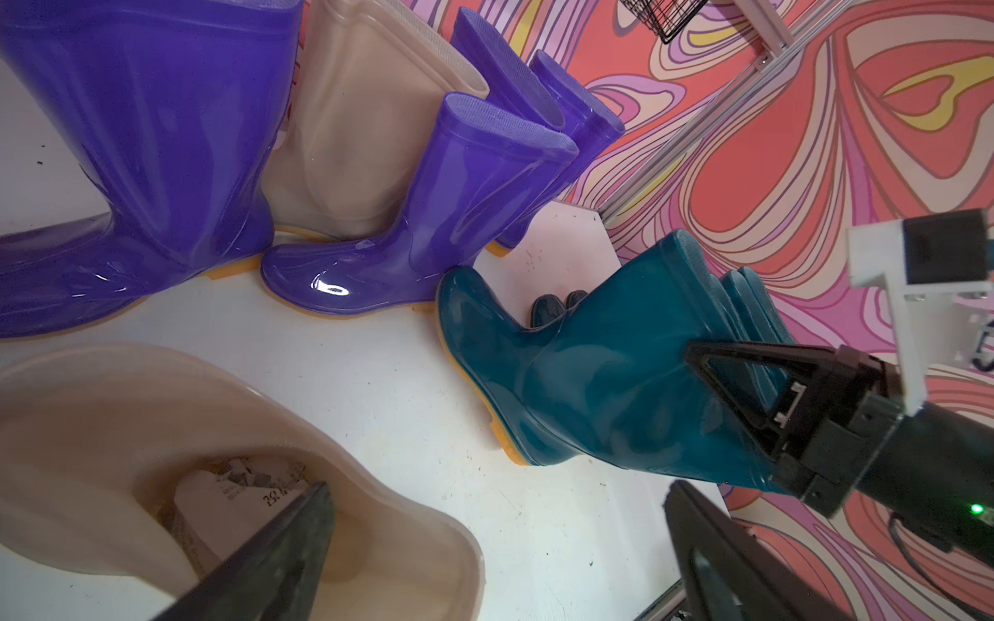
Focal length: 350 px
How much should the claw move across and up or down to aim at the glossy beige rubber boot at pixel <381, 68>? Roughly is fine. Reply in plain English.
Move the gripper 10 centimetres to the left and 13 centimetres up.
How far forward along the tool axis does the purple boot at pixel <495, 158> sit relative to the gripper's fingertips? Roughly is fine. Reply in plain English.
It's 27 centimetres.
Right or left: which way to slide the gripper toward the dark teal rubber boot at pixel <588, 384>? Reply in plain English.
Right!
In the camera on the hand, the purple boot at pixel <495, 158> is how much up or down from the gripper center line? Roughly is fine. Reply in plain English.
Estimate: 6 centimetres up.
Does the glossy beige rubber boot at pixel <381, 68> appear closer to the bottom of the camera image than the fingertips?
No.
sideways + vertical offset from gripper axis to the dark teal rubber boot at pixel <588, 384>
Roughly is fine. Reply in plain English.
To center the dark teal rubber boot at pixel <588, 384> on the tool axis, the gripper moves 9 centimetres to the right and 12 centimetres down.
